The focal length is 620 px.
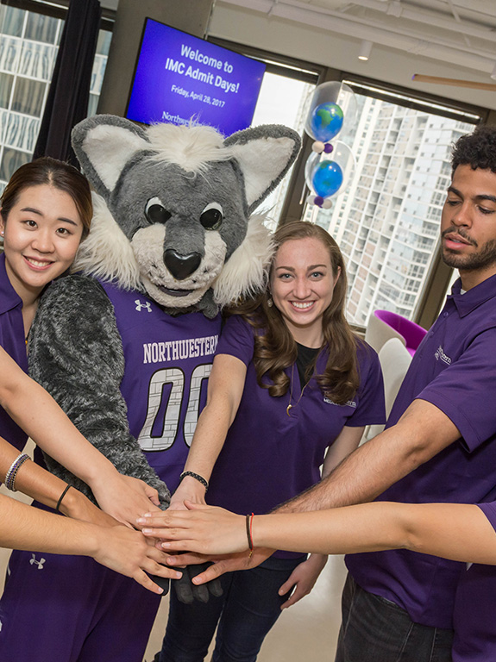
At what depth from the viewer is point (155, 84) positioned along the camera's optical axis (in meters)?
4.52

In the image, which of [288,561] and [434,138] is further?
[434,138]

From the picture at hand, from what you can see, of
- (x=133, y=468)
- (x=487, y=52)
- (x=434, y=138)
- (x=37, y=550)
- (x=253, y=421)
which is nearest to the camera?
(x=37, y=550)

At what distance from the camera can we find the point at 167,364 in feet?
5.16

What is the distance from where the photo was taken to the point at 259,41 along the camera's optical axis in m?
5.96

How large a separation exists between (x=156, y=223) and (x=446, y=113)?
6.04 m

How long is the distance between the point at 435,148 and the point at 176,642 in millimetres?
6288

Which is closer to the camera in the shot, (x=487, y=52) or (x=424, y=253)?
(x=487, y=52)

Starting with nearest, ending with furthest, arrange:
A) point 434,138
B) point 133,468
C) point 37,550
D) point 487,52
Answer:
point 37,550 < point 133,468 < point 487,52 < point 434,138

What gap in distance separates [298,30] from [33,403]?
5.67m

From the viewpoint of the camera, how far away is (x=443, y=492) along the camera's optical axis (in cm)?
153

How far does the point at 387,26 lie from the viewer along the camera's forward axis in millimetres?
5609

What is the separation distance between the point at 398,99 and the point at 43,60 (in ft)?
11.9

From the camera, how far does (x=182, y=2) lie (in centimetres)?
478

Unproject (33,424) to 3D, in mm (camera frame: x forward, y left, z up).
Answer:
(1354, 471, -205)

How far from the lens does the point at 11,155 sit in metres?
6.05

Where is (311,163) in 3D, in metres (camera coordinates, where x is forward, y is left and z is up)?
(5.55, -0.57, 1.51)

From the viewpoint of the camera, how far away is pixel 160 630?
2441mm

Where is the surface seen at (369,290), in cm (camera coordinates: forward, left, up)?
(738, -146, 48)

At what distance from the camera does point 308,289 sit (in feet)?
5.56

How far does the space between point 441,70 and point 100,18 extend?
136 inches

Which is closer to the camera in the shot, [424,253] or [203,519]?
[203,519]

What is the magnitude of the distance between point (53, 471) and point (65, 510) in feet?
0.70
